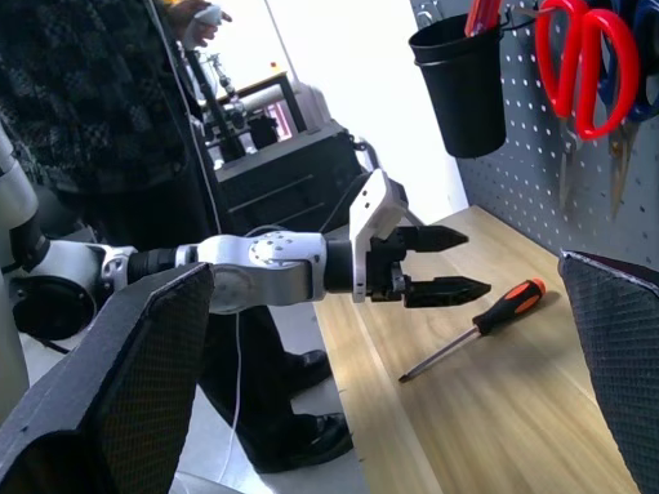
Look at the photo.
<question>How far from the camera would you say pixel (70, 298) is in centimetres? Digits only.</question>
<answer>41.6</answer>
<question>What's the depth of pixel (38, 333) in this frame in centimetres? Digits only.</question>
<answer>41.6</answer>
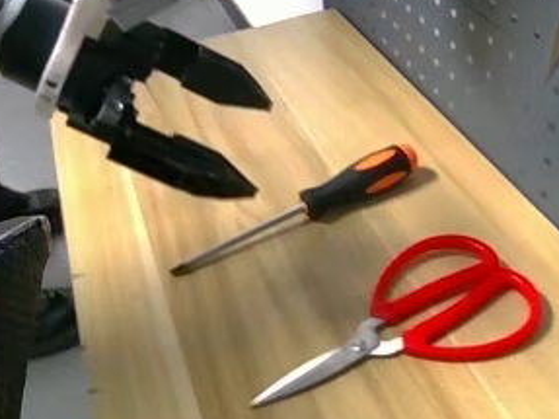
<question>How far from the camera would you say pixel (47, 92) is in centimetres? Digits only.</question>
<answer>35.7</answer>
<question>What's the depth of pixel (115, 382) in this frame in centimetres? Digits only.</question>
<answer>41.9</answer>
